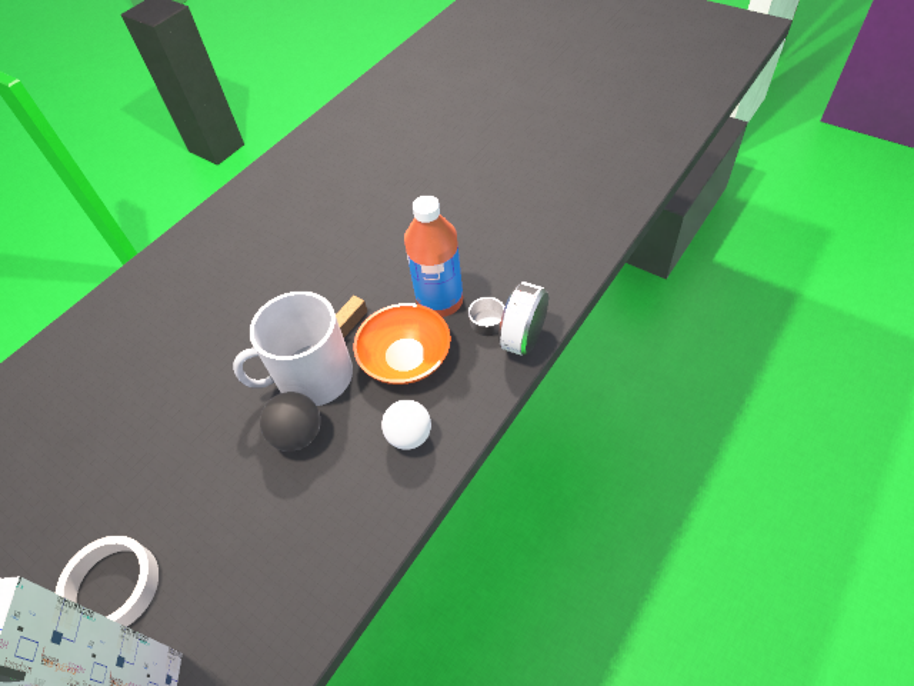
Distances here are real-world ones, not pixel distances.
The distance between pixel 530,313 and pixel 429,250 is 0.138 m.
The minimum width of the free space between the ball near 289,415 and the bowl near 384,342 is 0.069 m.
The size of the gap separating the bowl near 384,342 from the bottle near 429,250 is 0.009 m.
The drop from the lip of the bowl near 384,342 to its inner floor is 0.028 m.
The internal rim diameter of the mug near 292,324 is 0.088 m.
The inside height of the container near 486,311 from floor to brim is 0.021 m.
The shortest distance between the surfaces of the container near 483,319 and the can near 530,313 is 0.012 m.
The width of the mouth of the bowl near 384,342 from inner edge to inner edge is 0.111 m.
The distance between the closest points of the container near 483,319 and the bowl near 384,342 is 0.032 m.
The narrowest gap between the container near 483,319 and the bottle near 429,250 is 0.022 m.
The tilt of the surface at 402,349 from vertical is 90 degrees.
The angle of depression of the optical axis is 54 degrees.
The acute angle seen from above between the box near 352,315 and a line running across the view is 57 degrees.
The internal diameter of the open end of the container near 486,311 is 0.043 m.
